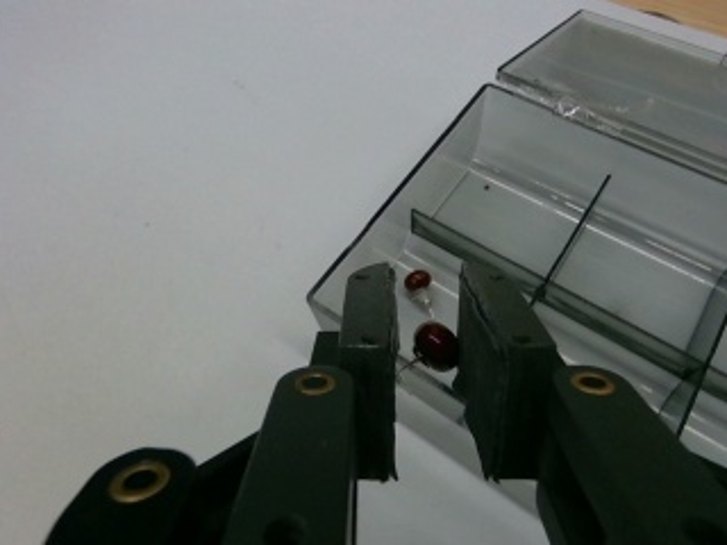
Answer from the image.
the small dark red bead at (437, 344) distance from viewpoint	9.7 centimetres
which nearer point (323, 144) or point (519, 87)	point (519, 87)
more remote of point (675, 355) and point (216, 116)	point (216, 116)
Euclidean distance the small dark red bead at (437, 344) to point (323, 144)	18.2 centimetres
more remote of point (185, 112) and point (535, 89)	point (185, 112)
